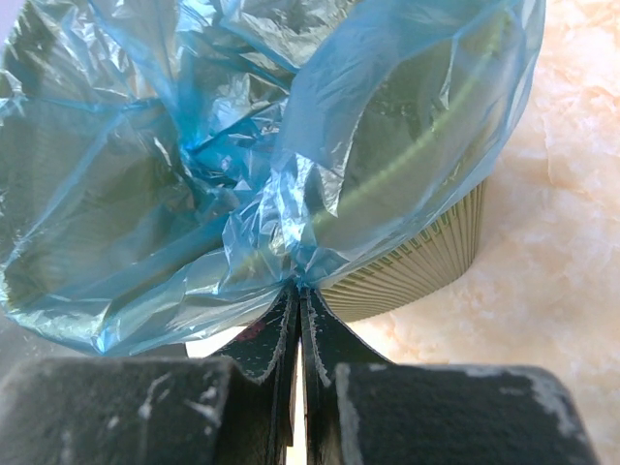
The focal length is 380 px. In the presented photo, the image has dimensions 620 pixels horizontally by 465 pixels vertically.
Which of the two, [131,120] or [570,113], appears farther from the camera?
[570,113]

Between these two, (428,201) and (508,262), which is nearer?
(428,201)

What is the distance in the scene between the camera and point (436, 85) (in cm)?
11.2

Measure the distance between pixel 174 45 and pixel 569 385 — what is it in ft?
1.249

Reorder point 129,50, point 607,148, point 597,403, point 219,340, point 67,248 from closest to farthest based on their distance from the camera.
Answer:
1. point 67,248
2. point 129,50
3. point 597,403
4. point 607,148
5. point 219,340

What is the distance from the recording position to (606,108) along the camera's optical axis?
1.141 ft

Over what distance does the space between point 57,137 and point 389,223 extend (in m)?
0.206

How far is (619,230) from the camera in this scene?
1.051 ft

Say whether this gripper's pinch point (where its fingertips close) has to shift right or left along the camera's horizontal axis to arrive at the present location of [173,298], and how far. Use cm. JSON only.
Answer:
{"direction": "left", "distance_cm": 5.1}

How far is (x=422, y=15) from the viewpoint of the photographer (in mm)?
117

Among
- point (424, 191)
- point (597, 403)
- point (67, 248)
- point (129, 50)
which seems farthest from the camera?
point (597, 403)

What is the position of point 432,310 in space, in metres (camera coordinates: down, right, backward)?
(0.073, 0.120, -0.369)

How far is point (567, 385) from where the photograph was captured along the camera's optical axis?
309mm

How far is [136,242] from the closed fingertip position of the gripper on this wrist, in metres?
0.114

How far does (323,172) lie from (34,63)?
0.221 m

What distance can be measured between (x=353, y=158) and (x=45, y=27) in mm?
232

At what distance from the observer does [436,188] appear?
0.412ft

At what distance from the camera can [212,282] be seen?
144mm

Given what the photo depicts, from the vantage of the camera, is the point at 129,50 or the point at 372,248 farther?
the point at 129,50

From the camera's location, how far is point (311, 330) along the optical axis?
9.3 cm

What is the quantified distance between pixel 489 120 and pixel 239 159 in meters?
0.149

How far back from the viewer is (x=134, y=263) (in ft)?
0.660

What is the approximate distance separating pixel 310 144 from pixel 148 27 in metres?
0.159

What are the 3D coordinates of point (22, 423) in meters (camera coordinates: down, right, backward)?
(0.015, -0.023, -0.030)

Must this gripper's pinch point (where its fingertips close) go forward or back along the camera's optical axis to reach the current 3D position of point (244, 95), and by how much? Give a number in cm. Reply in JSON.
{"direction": "forward", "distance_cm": 7.1}

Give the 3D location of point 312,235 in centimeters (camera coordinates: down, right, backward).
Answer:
(0.0, 0.1, -11.9)

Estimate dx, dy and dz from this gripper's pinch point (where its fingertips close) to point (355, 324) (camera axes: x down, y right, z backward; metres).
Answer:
(0.073, 0.051, -0.250)
